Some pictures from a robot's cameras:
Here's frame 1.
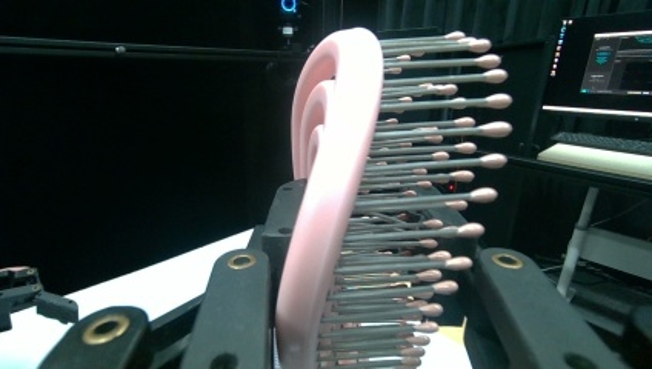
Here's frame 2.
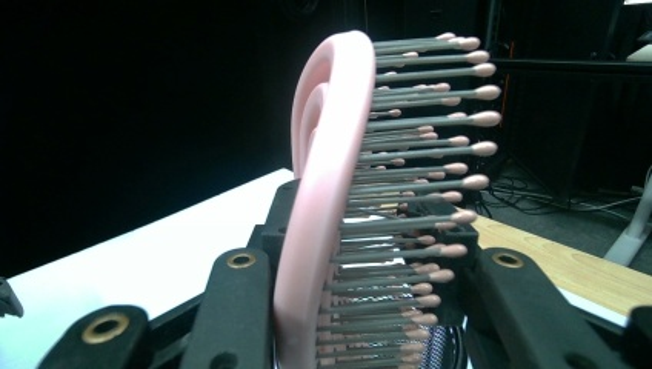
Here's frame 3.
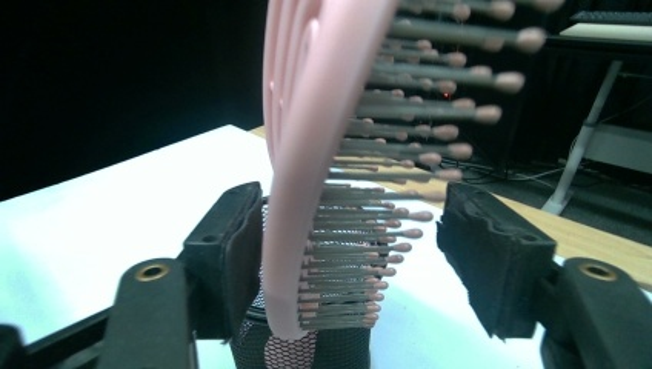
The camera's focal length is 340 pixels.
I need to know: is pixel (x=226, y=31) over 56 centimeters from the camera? Yes
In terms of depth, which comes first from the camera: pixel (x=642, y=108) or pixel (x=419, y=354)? pixel (x=419, y=354)
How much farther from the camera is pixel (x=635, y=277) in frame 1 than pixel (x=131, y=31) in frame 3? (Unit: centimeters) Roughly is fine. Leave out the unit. 59
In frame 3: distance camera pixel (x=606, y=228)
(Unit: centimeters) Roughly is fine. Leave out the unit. 136
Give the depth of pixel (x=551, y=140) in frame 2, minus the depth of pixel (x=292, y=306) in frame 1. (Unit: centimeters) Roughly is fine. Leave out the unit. 140
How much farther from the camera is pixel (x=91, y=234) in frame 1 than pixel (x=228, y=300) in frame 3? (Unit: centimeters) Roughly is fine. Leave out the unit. 100
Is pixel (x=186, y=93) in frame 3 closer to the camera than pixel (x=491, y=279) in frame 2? No
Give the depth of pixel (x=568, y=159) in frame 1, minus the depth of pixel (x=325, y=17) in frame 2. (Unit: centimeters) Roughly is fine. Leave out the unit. -28
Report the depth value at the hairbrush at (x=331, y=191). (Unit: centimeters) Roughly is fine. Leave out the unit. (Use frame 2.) 6
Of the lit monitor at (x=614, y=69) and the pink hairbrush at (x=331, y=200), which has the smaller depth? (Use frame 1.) pink hairbrush
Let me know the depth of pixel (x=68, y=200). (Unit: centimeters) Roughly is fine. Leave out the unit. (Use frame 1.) 100
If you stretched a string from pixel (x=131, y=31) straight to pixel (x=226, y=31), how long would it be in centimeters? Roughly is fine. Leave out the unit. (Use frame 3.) 32
